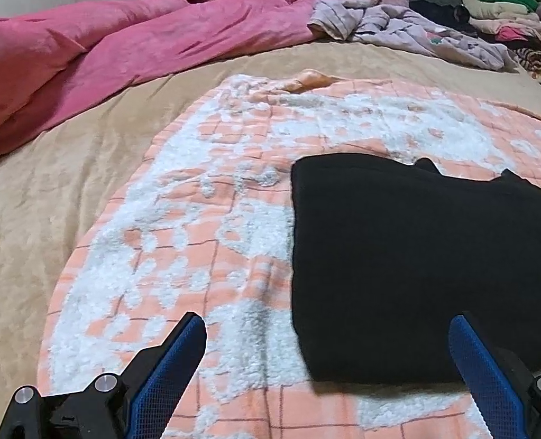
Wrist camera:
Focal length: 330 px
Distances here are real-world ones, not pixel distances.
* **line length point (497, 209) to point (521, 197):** 5.5 cm
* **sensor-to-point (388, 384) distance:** 18.7 cm
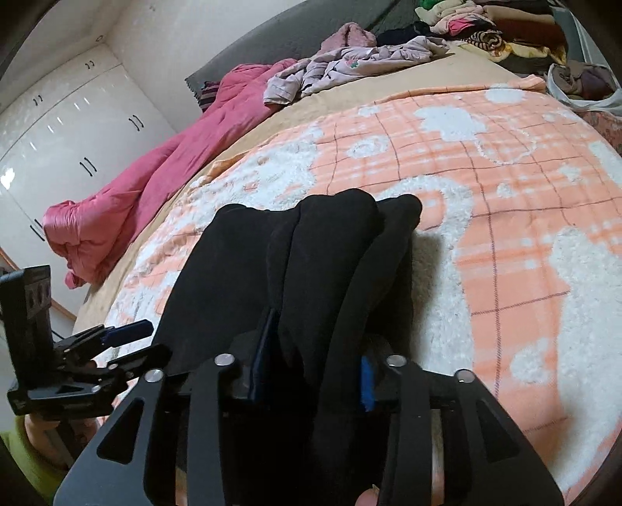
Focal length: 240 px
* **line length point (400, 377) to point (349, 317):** 3.9 cm
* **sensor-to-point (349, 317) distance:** 10.1 cm
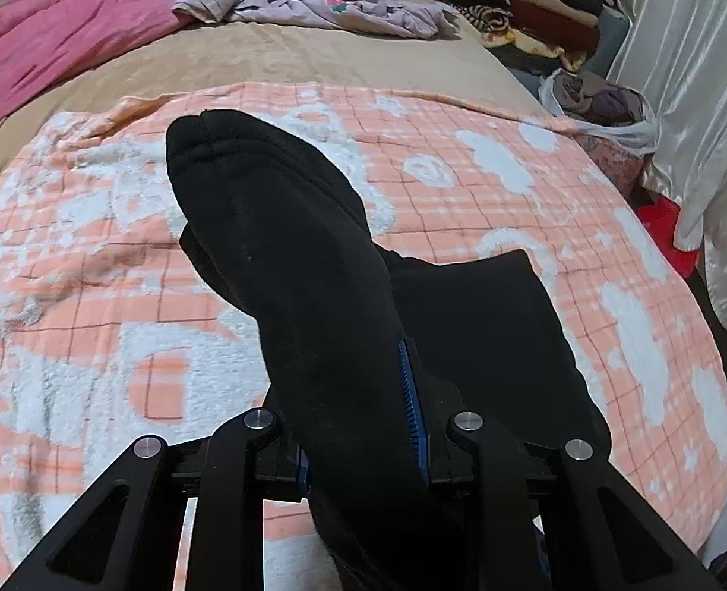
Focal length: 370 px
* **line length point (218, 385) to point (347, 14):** 79.5 cm
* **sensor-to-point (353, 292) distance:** 11.5 cm
